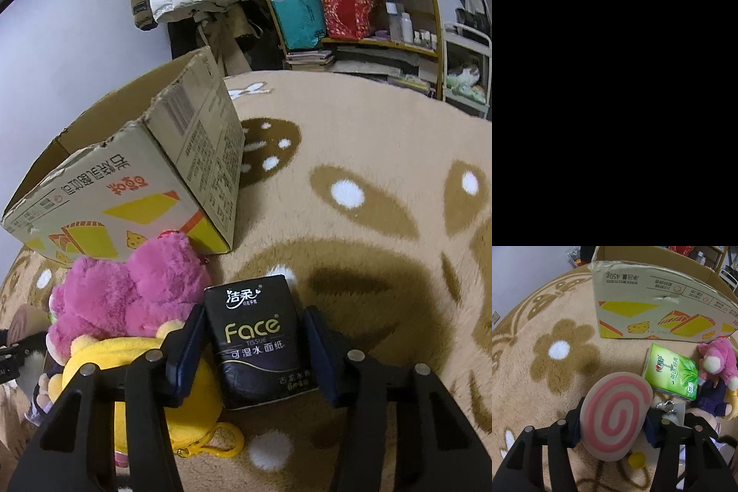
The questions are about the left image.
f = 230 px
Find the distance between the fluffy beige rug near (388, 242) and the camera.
It's about 5.1 in away.

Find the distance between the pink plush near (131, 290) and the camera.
It's about 4.6 in away.

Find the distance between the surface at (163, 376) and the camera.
It's about 2.7 in away.

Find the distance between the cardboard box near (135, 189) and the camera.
It's about 4.3 in away.

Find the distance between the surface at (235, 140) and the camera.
It's about 7.7 in away.

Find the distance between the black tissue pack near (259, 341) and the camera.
It's about 4.0 in away.

